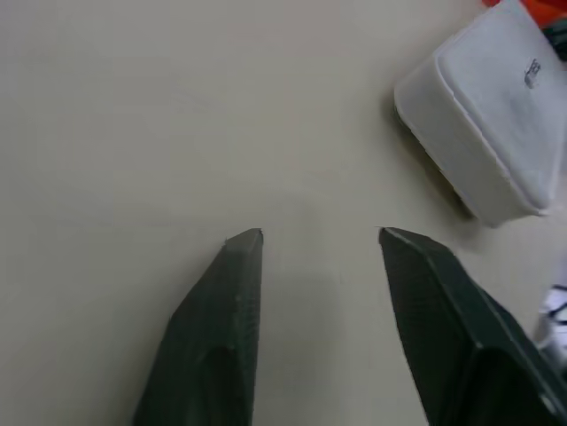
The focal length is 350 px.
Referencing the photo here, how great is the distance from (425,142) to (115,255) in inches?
5.39

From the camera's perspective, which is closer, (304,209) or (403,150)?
(304,209)

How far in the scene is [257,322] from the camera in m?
0.084

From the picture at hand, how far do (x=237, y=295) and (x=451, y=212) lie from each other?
140 millimetres

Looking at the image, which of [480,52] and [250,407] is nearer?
[250,407]

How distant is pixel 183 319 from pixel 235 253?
22mm

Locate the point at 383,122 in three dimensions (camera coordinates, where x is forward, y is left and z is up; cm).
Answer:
(16.2, -4.6, 4.2)

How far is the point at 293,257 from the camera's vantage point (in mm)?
107

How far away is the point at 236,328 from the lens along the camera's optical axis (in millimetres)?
61

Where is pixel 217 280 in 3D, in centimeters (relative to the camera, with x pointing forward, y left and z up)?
(7.1, 1.3, -1.3)

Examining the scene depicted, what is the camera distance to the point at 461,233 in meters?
0.171

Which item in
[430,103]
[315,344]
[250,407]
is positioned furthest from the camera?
[430,103]

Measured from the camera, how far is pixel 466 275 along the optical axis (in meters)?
0.068

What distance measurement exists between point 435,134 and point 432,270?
0.345ft

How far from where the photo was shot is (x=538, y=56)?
19.9cm

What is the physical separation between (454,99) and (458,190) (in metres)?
0.043

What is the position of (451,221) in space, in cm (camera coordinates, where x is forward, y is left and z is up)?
(17.0, -8.2, -0.4)

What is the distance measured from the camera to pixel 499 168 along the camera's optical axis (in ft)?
0.482

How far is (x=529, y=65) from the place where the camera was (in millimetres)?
187

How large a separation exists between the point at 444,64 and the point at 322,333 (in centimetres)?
11.7

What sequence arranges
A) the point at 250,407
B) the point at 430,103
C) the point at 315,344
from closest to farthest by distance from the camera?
the point at 250,407 < the point at 315,344 < the point at 430,103

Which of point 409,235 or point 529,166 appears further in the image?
point 529,166

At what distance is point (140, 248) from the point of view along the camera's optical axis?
0.086 metres
